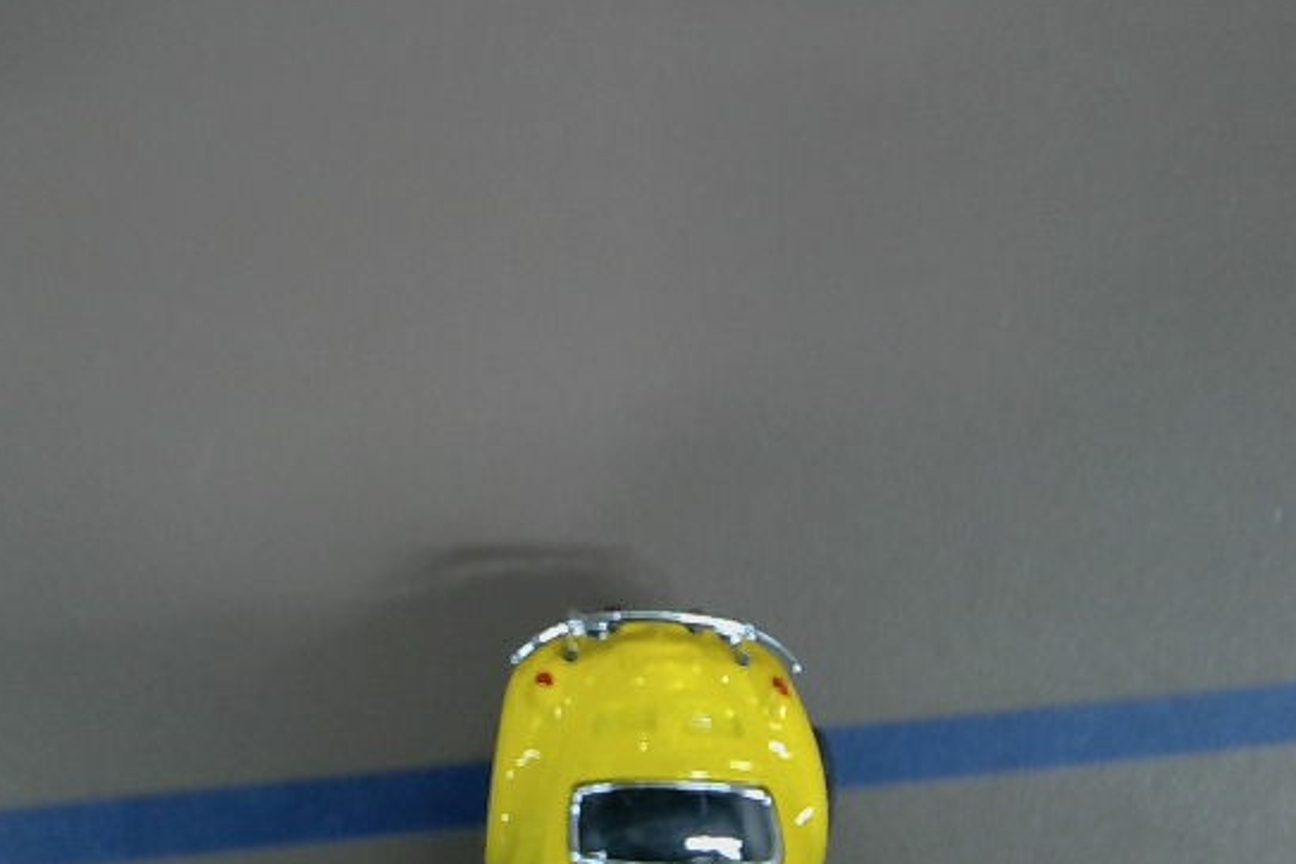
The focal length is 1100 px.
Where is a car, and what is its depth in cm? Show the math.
Position in the image: (657, 829)
Opposite edges: (492, 785), (829, 785)
Size in the image = 829 - 492 = 337 px
Physical size ≈ 4.0 cm
Distance from the camera = focal length * physical size / size in the image = 1100 * 4.0 / 337 = 13.1 cm
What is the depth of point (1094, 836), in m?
0.183
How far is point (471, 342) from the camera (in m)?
0.184
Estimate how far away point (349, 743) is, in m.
0.178
